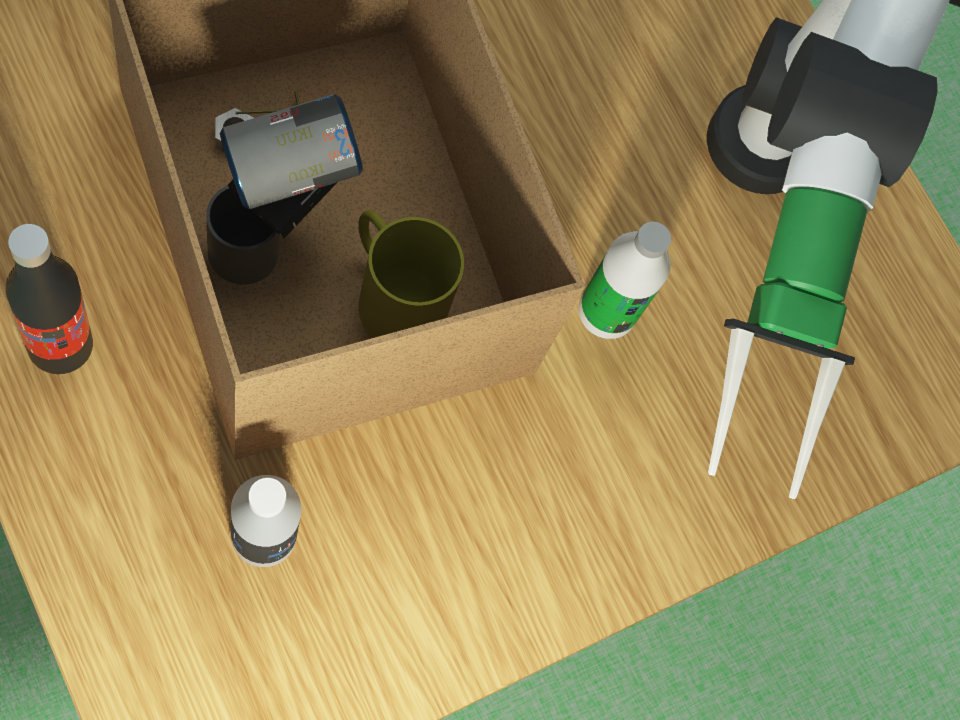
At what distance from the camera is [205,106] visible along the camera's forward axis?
148.4 centimetres

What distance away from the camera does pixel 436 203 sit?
148.7cm

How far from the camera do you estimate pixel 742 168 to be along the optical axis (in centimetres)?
152.1

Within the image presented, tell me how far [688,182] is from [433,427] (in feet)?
1.26

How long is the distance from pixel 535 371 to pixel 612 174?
9.39 inches

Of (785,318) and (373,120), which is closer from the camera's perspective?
(785,318)

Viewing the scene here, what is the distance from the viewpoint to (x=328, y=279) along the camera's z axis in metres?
1.44

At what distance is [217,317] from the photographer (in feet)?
3.88

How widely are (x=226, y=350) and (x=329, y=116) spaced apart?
237 mm

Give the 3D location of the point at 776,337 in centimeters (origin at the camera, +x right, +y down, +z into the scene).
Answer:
(21.8, -1.7, 109.2)

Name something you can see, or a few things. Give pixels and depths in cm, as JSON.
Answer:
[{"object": "bottle", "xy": [626, 281], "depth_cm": 135.1}, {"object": "can", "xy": [291, 151], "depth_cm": 127.0}]

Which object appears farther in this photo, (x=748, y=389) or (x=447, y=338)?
(x=748, y=389)

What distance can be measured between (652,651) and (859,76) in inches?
48.87

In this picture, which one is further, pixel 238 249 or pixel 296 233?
pixel 296 233

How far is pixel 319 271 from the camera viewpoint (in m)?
1.44

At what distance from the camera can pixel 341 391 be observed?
4.209 ft

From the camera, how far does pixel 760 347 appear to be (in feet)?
4.90

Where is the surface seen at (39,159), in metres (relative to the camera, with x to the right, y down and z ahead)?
(-0.427, -0.194, 1.440)
